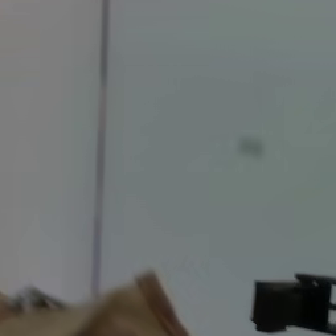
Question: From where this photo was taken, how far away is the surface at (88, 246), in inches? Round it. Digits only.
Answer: 40

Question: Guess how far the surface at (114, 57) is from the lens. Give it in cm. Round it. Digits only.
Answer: 102

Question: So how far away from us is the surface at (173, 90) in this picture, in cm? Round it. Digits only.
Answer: 100

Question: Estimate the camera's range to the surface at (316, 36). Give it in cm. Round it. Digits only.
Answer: 94

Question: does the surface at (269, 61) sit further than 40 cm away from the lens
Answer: yep

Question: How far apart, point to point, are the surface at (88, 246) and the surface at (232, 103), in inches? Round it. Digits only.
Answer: 10

